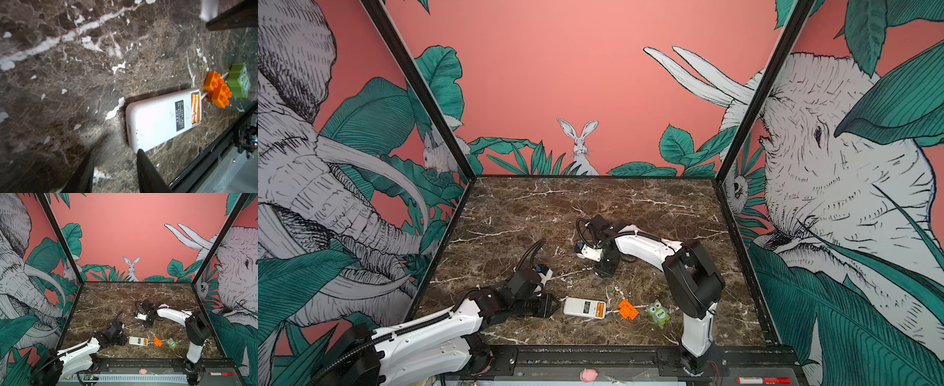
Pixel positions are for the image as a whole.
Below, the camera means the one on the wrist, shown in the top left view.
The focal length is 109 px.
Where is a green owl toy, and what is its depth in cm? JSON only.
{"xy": [239, 81], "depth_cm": 22.7}
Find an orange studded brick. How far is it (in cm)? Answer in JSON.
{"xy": [217, 90], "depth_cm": 19.2}
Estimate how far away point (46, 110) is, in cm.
9.2
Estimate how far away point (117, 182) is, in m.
0.127
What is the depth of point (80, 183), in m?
0.061
